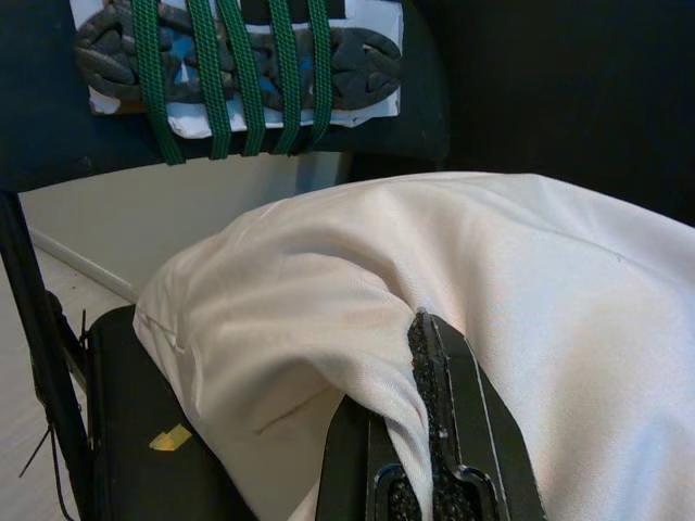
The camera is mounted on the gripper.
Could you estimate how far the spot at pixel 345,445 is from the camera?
Approximately 7.1 cm.
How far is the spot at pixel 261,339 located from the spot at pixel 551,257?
Approximately 8.6 cm.
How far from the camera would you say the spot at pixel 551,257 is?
Approximately 12.2 cm.
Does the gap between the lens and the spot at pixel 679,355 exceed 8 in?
No.
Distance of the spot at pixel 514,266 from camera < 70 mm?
No.
